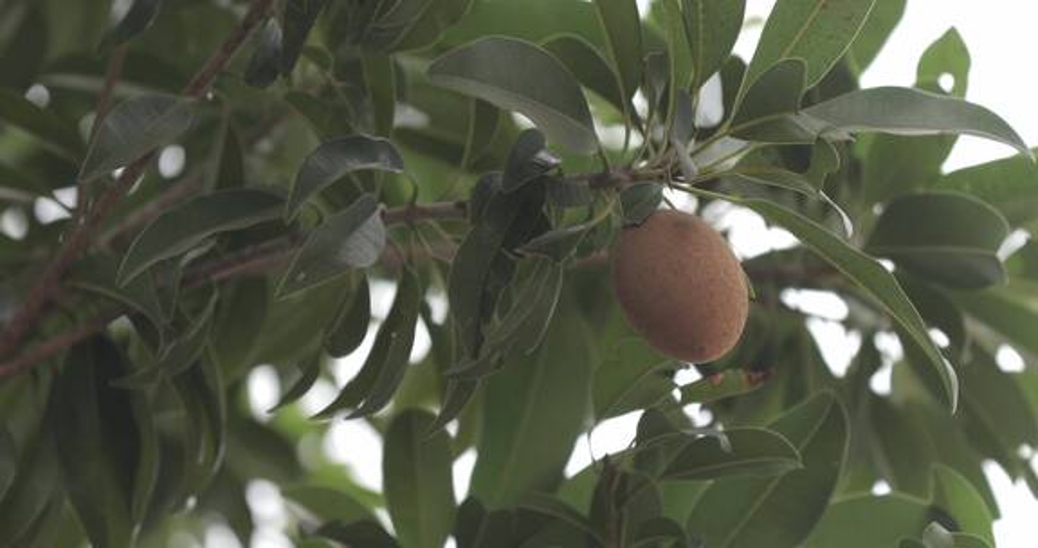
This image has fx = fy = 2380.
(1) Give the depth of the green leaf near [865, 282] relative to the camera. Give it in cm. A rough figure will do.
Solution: 99 centimeters
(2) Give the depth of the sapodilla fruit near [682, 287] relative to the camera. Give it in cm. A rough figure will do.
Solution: 97 centimeters
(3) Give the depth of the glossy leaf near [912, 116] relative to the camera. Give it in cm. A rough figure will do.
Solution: 99 centimeters
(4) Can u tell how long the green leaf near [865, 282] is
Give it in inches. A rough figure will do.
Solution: 5 inches
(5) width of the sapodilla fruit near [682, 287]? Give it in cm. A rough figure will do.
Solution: 5 centimeters
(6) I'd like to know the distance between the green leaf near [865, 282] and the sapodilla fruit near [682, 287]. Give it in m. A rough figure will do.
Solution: 0.08 meters
